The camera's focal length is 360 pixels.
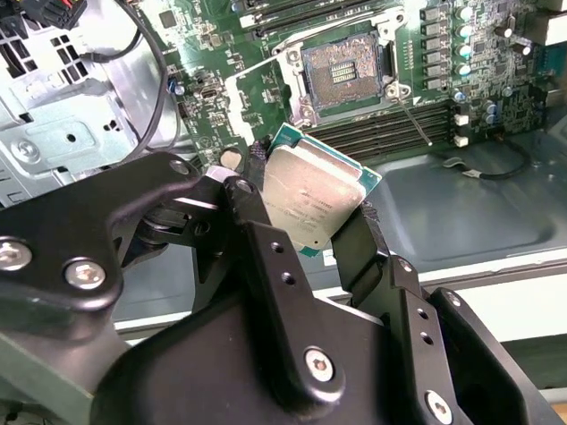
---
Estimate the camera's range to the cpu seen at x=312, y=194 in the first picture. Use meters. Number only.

0.148

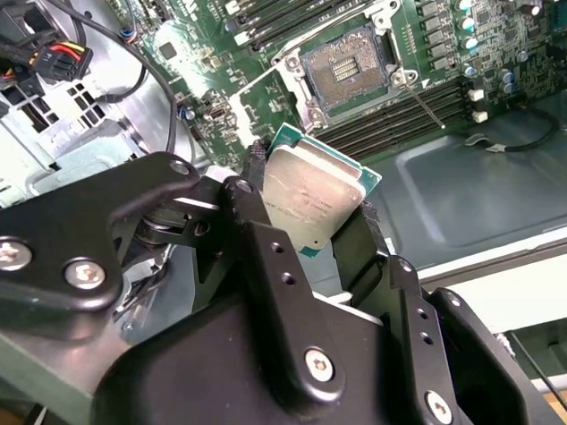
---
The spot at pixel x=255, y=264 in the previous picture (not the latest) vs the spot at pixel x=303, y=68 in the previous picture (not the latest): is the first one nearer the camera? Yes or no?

Yes

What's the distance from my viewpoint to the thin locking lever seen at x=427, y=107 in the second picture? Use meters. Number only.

0.297

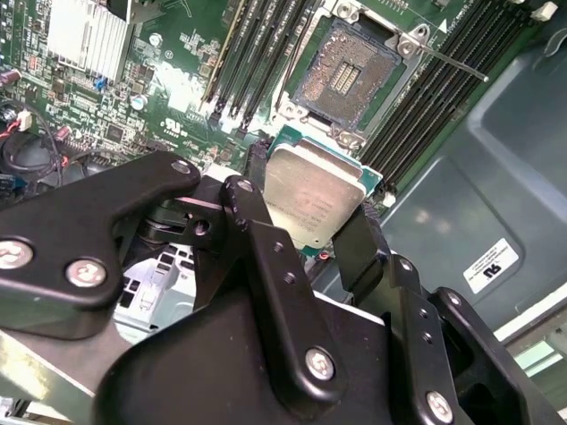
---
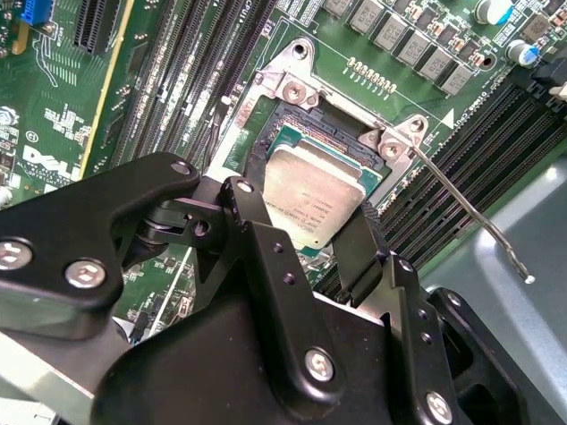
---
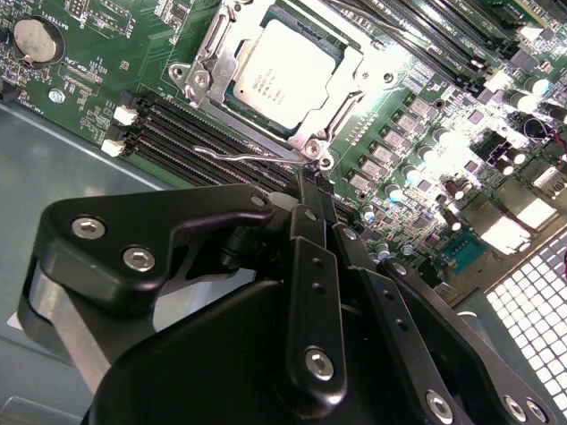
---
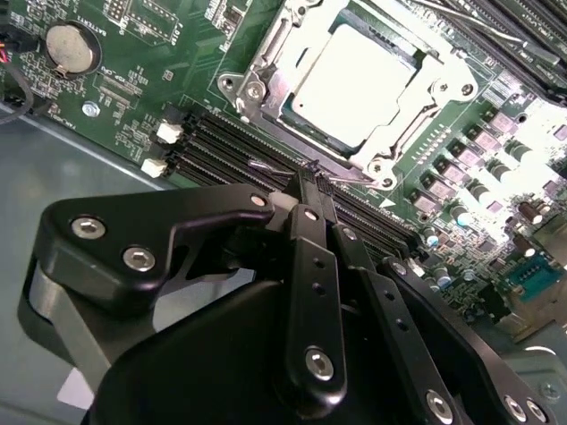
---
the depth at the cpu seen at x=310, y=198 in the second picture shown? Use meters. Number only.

0.152

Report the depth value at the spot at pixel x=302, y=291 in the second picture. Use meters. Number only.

0.080

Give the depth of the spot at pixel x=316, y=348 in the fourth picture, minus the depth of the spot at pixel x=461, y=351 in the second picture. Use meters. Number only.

-0.033

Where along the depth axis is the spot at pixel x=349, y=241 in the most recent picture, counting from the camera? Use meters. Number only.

0.124

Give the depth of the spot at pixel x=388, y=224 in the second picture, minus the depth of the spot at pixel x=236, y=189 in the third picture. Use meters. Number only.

0.154

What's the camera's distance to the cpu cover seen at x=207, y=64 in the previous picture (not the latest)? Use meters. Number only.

0.178

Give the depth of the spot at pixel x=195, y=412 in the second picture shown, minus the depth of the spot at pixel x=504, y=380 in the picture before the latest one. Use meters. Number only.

-0.032

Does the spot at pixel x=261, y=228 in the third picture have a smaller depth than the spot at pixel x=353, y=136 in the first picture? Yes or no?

Yes

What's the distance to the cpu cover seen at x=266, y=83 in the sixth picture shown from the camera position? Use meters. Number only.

0.158

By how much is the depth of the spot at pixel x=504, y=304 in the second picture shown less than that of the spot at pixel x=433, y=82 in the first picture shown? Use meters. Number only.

0.062

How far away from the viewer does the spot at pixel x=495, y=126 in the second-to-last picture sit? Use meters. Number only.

0.194

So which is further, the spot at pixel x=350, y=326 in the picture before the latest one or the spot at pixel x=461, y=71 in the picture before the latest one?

spot at pixel x=461, y=71 in the picture before the latest one

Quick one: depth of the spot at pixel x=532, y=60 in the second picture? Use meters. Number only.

0.275

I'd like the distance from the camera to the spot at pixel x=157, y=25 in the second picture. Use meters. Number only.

0.266

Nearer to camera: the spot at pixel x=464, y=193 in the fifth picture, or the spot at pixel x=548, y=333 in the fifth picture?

spot at pixel x=548, y=333 in the fifth picture

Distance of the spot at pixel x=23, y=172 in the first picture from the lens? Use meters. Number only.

0.251

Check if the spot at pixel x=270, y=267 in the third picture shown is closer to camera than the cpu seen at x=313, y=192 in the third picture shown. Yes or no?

Yes

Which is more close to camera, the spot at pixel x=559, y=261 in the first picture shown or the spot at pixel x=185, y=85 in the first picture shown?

spot at pixel x=559, y=261 in the first picture shown

